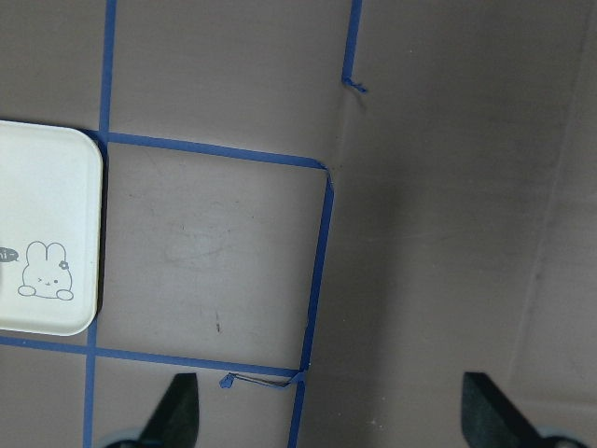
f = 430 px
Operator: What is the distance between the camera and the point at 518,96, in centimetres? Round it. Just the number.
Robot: 45
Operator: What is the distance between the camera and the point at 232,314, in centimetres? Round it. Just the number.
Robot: 48
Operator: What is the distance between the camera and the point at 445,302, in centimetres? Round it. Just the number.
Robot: 48
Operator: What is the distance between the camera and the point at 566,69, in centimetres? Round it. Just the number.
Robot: 44
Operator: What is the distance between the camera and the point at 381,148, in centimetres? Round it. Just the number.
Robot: 45
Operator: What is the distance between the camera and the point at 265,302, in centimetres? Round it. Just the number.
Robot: 48
